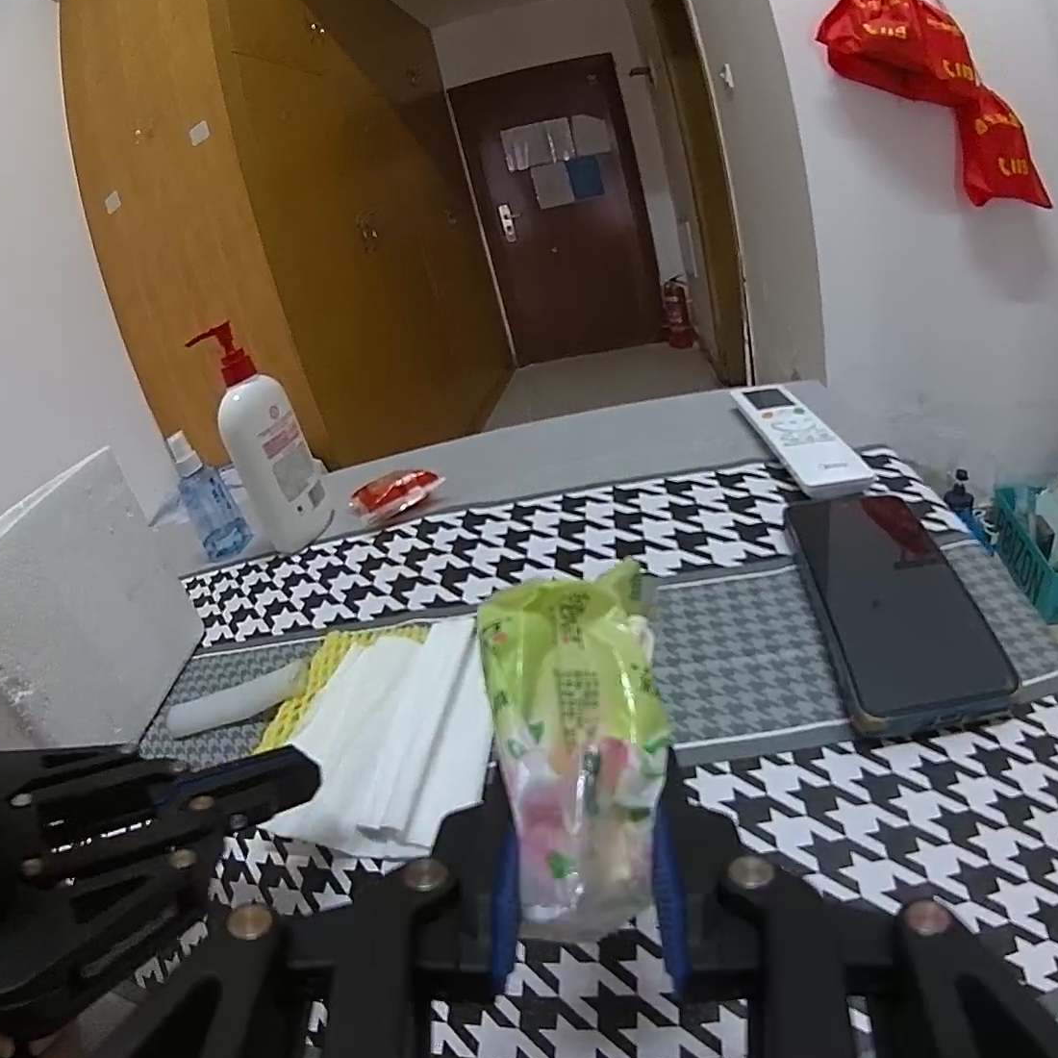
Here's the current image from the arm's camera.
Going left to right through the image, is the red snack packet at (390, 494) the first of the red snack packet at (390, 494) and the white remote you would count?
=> Yes
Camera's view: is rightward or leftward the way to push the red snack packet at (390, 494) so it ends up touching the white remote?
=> Rightward
